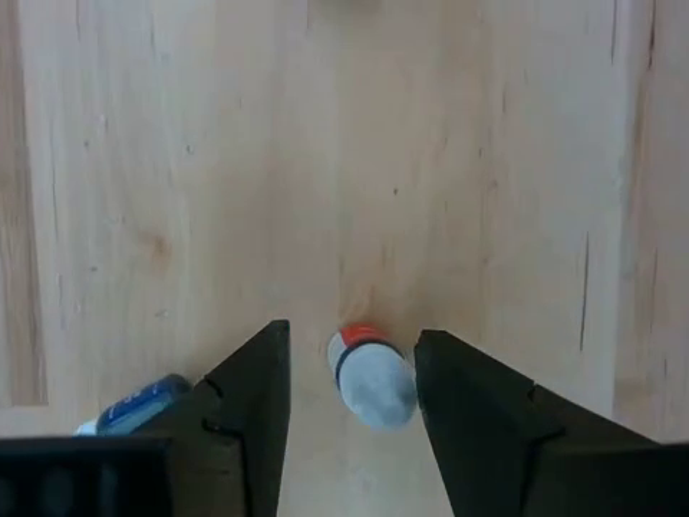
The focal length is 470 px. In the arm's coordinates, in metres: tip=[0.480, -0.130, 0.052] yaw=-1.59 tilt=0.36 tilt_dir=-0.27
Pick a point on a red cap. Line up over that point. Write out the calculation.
Red cap: pixel (369, 376)
Where the gripper would land: (358, 342)
Error right in the image ≈ 0.001 m
Error up in the image ≈ -0.007 m
Image right, in the arm's axes = (cos(yaw), sin(yaw)) = (cos(-1.59), sin(-1.59)) = (-0.019, -1.000)
Image up, in the arm's axes = (-sin(yaw), cos(yaw)) = (1.000, -0.019)
Move = error right × image right + error up × image up = 0.001 × (-0.019, -1.000) + (-0.007) × (1.000, -0.019) = (-0.007, -0.001) m
New position = tip + move = (0.480, -0.130) + (-0.007, -0.001) = (0.473, -0.131) m
Distance to move = √((-0.007)² + (-0.001)²) = 0.007 m
Lined up before moving (within 0.02 m)? 0.007 < 0.02, so yes
